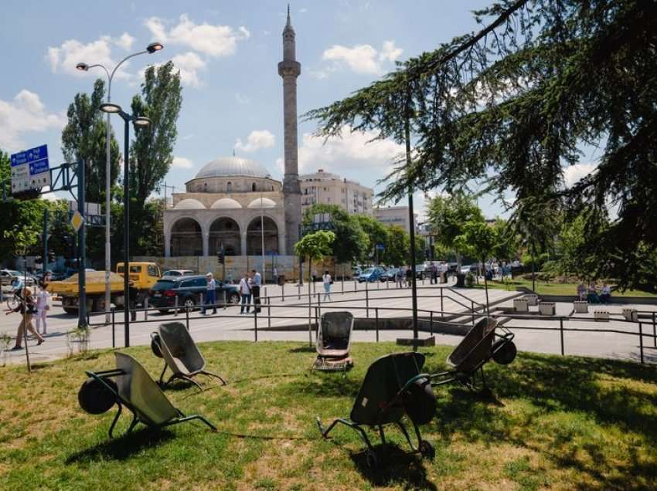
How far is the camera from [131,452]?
443 centimetres

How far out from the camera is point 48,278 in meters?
31.9

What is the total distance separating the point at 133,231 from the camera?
50062 millimetres

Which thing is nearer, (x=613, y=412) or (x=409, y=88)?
(x=613, y=412)

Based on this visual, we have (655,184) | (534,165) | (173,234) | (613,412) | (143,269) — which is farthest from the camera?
(173,234)

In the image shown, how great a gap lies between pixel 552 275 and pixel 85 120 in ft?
152

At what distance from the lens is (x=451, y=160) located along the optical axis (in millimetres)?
7785

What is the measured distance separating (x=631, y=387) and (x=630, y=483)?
3392 mm

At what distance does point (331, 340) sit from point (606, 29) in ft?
20.5

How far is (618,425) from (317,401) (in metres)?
3.28

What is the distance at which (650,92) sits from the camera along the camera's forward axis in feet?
22.7

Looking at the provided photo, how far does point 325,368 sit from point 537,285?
30.5m

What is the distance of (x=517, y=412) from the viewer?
543 cm

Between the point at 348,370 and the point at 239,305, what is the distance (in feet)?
18.1

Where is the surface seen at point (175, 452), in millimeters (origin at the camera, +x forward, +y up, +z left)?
(4383, -1884, 1391)

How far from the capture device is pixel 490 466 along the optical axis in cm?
407

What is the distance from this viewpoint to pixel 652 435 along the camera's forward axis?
4.72m

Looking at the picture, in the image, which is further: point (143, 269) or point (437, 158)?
point (143, 269)

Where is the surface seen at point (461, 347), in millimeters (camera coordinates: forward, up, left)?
(6809, -1439, -1888)

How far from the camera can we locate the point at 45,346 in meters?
11.5

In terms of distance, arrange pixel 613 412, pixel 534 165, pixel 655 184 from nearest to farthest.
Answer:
pixel 613 412, pixel 655 184, pixel 534 165

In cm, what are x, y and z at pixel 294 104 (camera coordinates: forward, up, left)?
(5216, 1530, 365)
